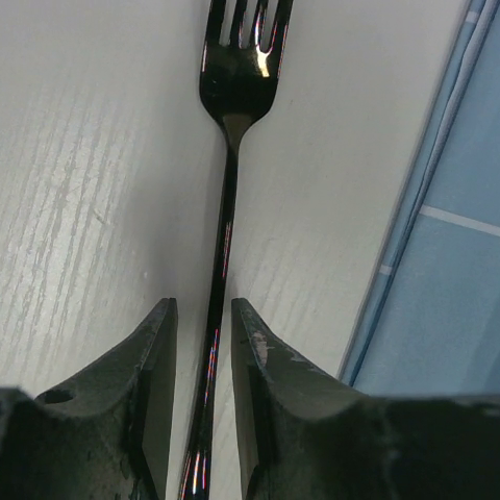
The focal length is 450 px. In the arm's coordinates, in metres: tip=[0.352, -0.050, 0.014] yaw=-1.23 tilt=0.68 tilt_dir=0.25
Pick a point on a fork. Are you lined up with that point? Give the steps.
Fork: pixel (240, 63)
Where the gripper would land if it went straight down: (202, 304)
Offset right in the picture ~ 0.011 m
Offset up in the picture ~ 0.077 m
Picture right, in the arm's axes = (cos(yaw), sin(yaw)) = (cos(-1.23), sin(-1.23)) = (0.334, -0.942)
Picture up, in the arm's axes = (-sin(yaw), cos(yaw)) = (0.942, 0.334)
Move = offset right * picture right + offset up * picture up = 0.011 * (0.334, -0.942) + 0.077 * (0.942, 0.334) = (0.076, 0.015) m
Goal = tip + move = (0.352, -0.050) + (0.076, 0.015) = (0.428, -0.035) m
Distance to move = sqrt(0.076**2 + 0.015**2) = 0.077 m
Lined up (within 0.02 m)? 0.077 >= 0.02, so no
